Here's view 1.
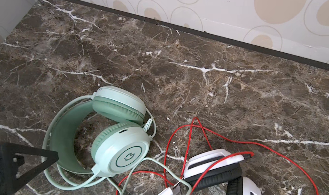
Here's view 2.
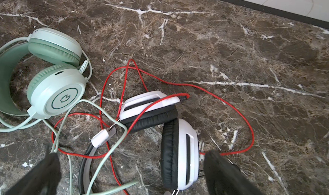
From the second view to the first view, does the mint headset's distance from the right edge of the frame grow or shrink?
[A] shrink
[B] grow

[A] shrink

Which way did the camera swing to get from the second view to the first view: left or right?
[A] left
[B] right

[A] left

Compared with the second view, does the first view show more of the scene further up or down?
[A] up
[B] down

[A] up

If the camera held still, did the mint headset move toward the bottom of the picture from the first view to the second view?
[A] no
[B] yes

[A] no

